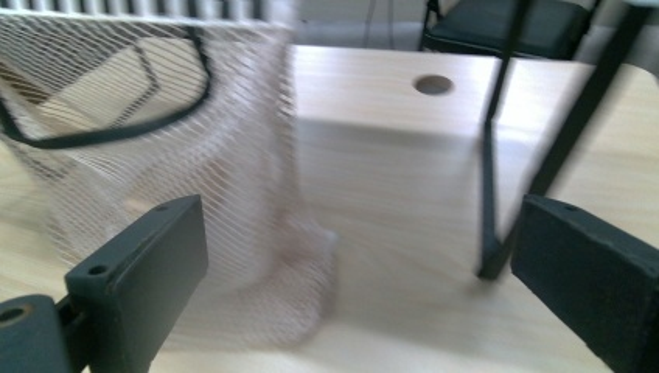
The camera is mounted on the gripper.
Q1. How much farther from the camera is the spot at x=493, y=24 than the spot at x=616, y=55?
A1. 993 millimetres

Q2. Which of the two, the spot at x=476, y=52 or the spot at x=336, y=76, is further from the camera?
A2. the spot at x=476, y=52

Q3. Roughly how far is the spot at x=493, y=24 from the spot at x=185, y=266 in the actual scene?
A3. 1319 millimetres

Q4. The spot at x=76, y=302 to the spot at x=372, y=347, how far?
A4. 207 millimetres

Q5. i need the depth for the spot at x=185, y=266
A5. 82 millimetres

